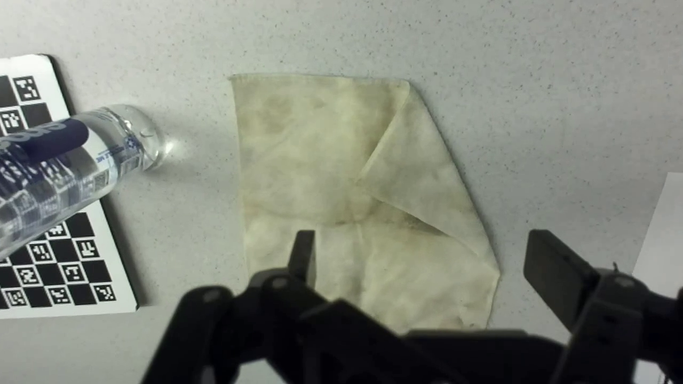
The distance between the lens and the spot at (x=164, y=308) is 498 millimeters.
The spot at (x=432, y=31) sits 341 millimeters from the camera.
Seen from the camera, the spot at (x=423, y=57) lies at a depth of 351 millimeters.
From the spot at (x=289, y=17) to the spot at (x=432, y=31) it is 127 millimeters.
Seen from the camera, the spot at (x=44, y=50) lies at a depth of 381 millimeters.
